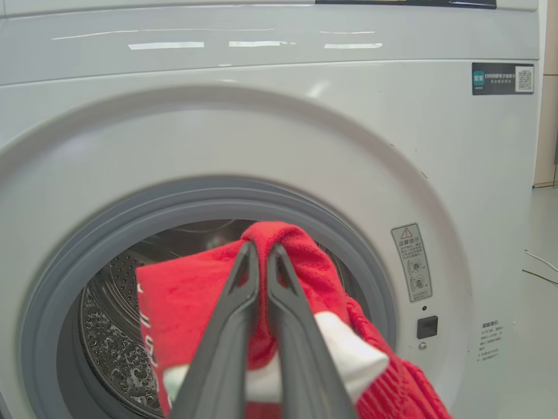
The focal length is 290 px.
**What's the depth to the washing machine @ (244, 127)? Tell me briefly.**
Approximately 0.215 m.

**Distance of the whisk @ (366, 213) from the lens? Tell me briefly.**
There isn't a whisk in this view.

